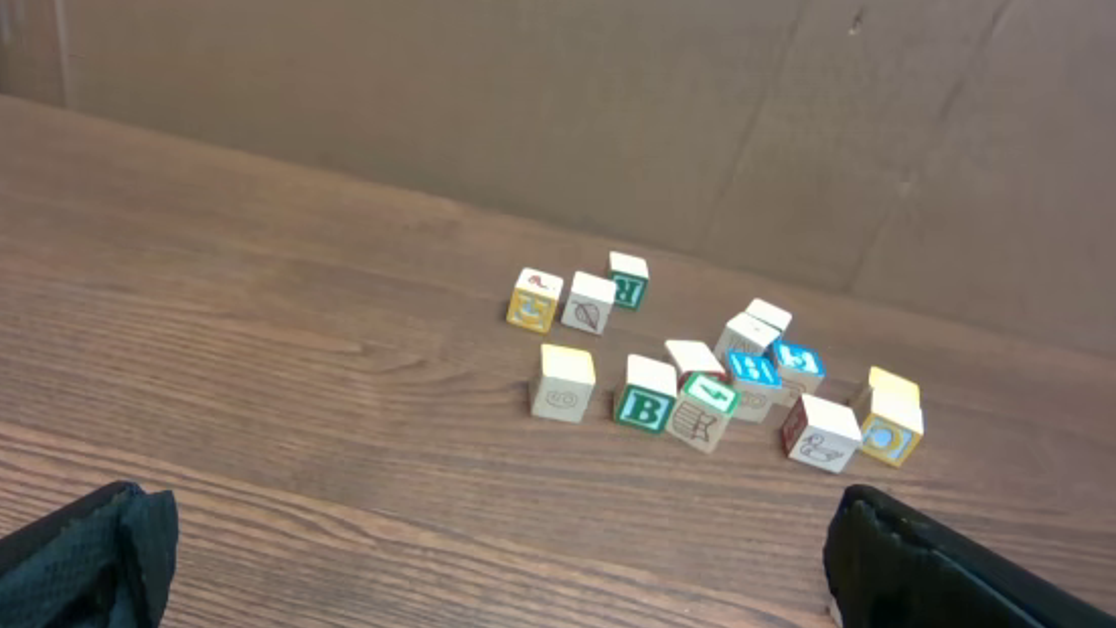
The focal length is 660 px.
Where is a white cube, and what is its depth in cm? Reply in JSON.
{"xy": [819, 432], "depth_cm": 38.0}
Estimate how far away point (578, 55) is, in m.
0.567
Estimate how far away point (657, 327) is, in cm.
49.9
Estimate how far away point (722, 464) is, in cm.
37.8
